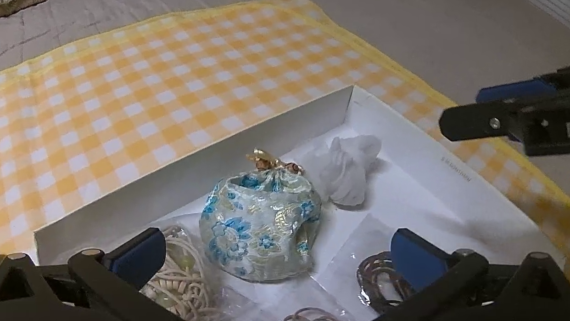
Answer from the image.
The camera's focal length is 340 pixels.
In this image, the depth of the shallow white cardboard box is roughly 311 mm.
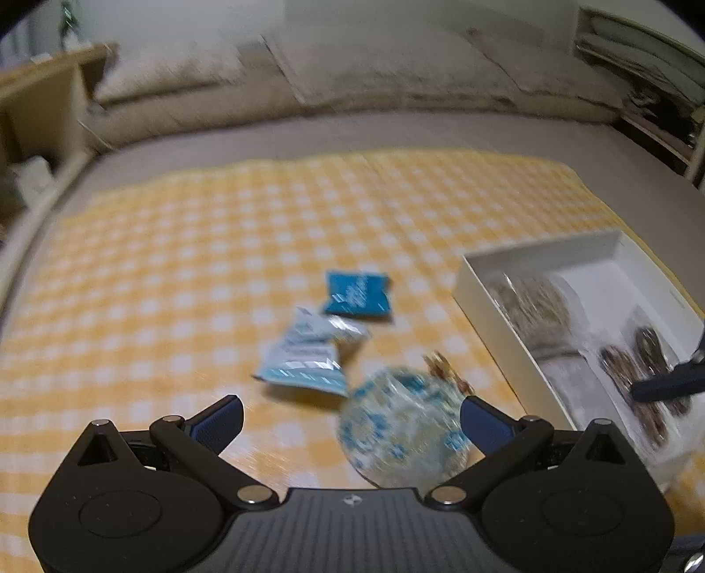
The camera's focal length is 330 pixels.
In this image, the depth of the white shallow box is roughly 352 mm.
